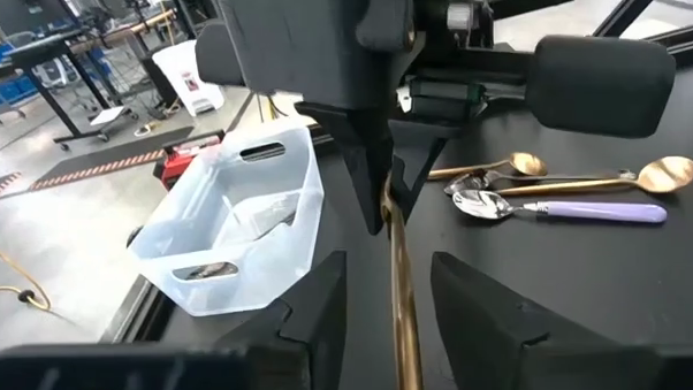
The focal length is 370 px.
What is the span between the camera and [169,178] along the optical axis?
1.890 metres

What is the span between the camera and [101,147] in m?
3.489

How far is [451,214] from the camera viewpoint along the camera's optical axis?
0.357 m

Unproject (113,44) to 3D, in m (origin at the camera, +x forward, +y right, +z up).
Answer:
(3.861, -2.376, 1.539)

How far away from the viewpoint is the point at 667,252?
0.260 m

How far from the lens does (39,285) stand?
6.547ft

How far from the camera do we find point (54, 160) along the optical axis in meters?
3.541

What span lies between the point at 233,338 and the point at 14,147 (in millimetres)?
5561

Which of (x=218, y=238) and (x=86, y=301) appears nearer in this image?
(x=218, y=238)

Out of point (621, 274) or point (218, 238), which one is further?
point (218, 238)

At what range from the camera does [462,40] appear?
0.143 meters

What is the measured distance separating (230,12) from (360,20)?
0.120 feet

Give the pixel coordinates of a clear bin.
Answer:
(234, 221)

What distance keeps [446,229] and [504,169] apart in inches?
3.98

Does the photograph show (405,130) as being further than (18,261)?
No

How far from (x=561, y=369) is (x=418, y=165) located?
0.395 ft

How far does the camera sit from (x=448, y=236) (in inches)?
13.17

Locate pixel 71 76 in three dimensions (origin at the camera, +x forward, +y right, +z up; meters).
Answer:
(4.090, -2.962, 1.280)
